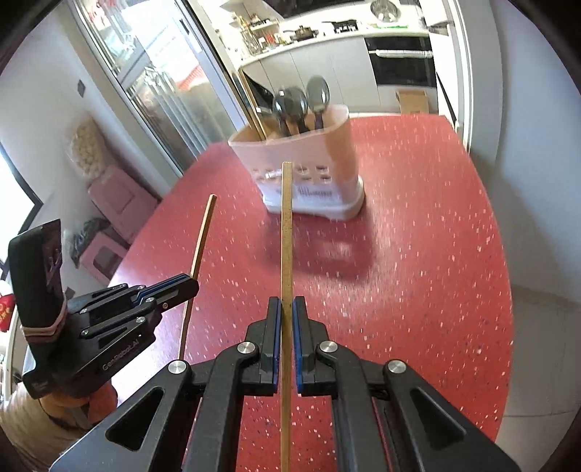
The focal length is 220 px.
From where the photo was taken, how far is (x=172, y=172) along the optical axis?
1.15 m

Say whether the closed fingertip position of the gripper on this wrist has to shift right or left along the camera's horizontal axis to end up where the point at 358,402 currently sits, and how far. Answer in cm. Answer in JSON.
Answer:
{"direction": "right", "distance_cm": 2.0}

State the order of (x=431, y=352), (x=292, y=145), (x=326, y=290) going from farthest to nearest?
(x=326, y=290), (x=292, y=145), (x=431, y=352)

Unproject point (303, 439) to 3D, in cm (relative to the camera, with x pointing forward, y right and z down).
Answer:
(15.3, 1.8, 18.1)

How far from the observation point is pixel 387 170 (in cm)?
32.5

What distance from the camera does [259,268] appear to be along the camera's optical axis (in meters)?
0.30

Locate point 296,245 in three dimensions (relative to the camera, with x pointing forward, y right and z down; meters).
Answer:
(0.300, 0.016, -0.003)

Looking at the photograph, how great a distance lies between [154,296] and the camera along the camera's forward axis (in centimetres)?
15.6

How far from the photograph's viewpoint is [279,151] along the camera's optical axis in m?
0.24

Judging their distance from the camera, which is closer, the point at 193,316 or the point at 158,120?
the point at 193,316

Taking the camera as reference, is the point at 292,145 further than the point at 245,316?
No

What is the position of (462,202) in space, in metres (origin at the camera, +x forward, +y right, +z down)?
(0.234, 0.250, -0.064)

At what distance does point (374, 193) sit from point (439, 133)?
249 millimetres

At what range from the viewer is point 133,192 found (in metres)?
1.26

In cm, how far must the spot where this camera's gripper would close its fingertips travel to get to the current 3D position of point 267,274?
16.1

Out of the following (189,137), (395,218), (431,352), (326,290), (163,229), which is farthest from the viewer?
(189,137)

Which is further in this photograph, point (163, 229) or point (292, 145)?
point (163, 229)

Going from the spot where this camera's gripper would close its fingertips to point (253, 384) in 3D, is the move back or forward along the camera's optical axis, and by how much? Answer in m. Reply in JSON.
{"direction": "back", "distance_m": 0.064}

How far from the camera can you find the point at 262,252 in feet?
1.03

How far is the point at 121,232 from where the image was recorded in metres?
1.26

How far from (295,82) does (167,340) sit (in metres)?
2.21

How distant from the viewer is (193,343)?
262mm

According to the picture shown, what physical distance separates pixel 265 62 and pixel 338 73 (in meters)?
0.71

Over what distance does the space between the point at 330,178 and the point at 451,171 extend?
22.2cm

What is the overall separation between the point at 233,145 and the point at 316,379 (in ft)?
0.91

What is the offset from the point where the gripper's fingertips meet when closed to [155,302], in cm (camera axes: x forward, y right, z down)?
(1.9, -10.0, 0.6)

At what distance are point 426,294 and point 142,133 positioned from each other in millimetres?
1349
